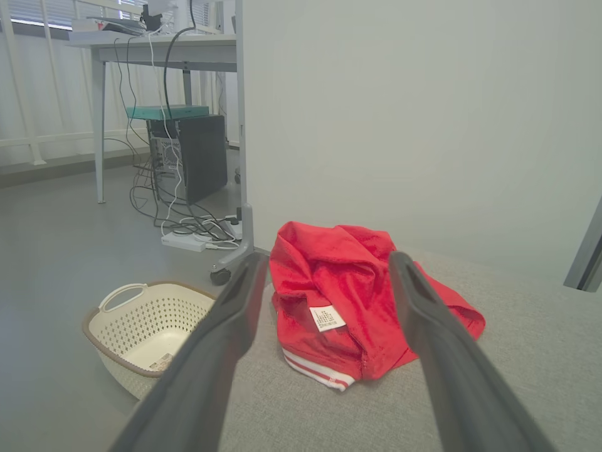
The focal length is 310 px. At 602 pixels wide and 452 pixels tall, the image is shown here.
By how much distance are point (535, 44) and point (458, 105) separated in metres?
0.180

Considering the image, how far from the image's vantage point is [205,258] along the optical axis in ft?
4.008

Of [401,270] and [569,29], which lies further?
[569,29]

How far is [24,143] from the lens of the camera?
6.465 feet

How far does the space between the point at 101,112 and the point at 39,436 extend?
1412 mm

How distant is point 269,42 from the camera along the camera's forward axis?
883mm

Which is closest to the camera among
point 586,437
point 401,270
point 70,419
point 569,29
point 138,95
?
point 401,270

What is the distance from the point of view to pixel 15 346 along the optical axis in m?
0.787

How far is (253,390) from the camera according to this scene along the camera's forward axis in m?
0.276

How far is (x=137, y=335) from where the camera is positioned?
0.775 metres

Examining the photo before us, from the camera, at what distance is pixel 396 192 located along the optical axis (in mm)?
832

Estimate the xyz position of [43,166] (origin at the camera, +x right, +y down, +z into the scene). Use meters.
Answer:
(-1.611, -0.375, 2.052)

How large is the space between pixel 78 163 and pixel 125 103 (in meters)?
0.518

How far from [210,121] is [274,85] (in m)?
1.056

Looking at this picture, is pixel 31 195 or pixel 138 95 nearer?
pixel 31 195

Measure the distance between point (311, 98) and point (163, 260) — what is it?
2.631 feet

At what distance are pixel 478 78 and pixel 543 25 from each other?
14.6cm

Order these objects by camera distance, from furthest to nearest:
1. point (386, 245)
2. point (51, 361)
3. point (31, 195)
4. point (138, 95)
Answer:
point (138, 95) → point (31, 195) → point (51, 361) → point (386, 245)

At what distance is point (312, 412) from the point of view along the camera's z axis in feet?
0.831

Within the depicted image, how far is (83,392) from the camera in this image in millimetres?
670

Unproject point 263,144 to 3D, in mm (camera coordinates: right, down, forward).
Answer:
(-118, -261, 1009)

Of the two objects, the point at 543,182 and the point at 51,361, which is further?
the point at 51,361

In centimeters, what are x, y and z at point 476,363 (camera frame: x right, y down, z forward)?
(3.7, 2.9, 6.0)
